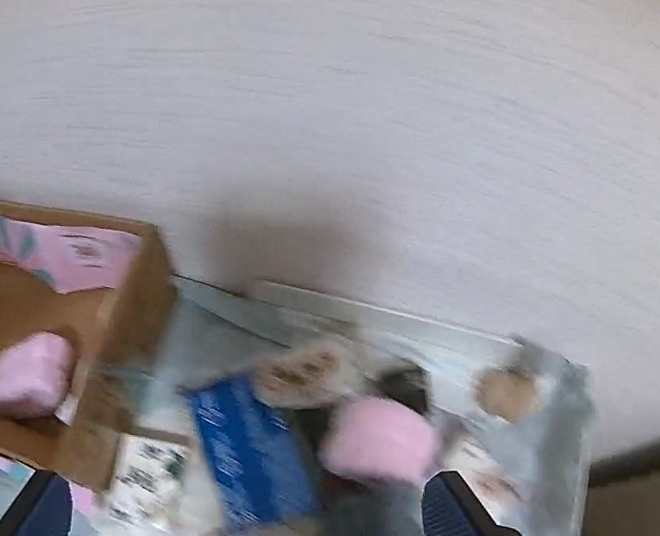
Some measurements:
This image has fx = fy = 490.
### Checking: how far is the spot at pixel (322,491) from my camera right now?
0.271 m

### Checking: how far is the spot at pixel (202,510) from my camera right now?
0.258 m

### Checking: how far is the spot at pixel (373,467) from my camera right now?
0.266 m

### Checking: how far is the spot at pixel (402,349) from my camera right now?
0.334 m

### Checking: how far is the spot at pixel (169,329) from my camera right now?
0.337 m

